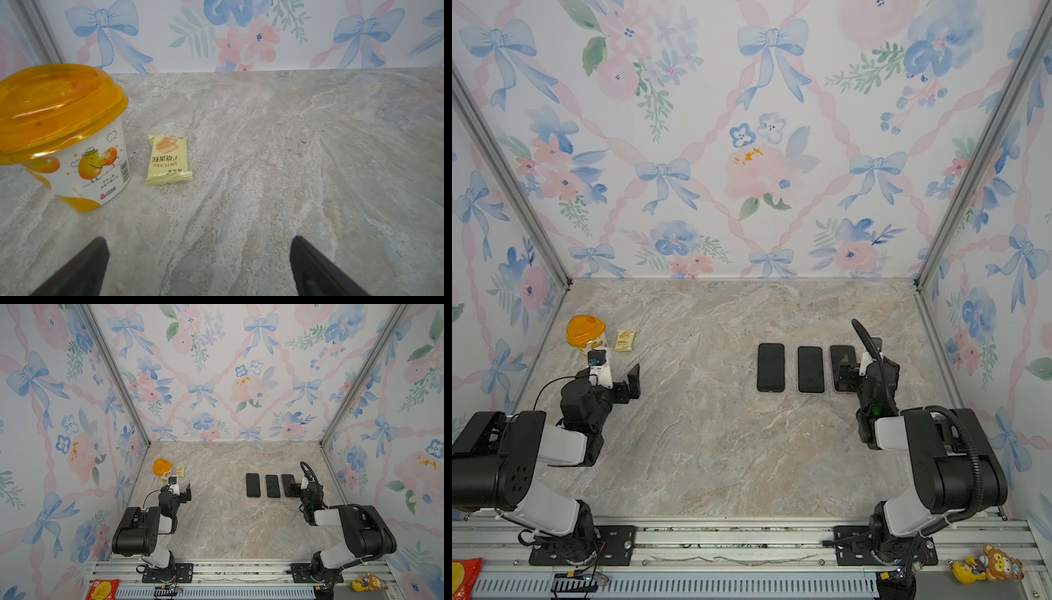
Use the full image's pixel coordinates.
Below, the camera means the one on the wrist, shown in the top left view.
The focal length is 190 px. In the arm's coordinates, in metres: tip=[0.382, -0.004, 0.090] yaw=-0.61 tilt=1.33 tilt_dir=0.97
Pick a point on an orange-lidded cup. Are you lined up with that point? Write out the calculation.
Orange-lidded cup: at (51, 128)
Spot straight below the gripper: (199, 293)
Error right in the picture ≈ -0.093 m
Error up in the picture ≈ 0.058 m
Picture right, in the arm's axes = (cos(yaw), sin(yaw)) = (cos(-0.61), sin(-0.61)) = (0.820, -0.573)
Picture up, in the arm's axes = (-sin(yaw), cos(yaw)) = (0.573, 0.820)
Move = error right · picture right + error up · picture up = -0.093 · (0.820, -0.573) + 0.058 · (0.573, 0.820) = (-0.043, 0.101) m
Goal = tip + move = (0.382, -0.004) + (-0.043, 0.101) = (0.339, 0.097) m
Distance to move = √((-0.043)² + 0.101²) = 0.110 m
Lined up (within 0.02 m)? 0.110 ≥ 0.02, so no
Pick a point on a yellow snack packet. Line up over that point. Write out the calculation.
Yellow snack packet: at (168, 159)
Spot straight below the gripper: (199, 293)
Error right in the picture ≈ -0.034 m
Error up in the picture ≈ 0.114 m
Picture right, in the arm's axes = (cos(yaw), sin(yaw)) = (cos(-0.61), sin(-0.61)) = (0.820, -0.573)
Picture up, in the arm's axes = (-sin(yaw), cos(yaw)) = (0.573, 0.820)
Move = error right · picture right + error up · picture up = -0.034 · (0.820, -0.573) + 0.114 · (0.573, 0.820) = (0.037, 0.113) m
Goal = tip + move = (0.382, -0.004) + (0.037, 0.113) = (0.419, 0.109) m
Distance to move = √(0.037² + 0.113²) = 0.119 m
Lined up already (within 0.02 m)? 0.119 ≥ 0.02, so no
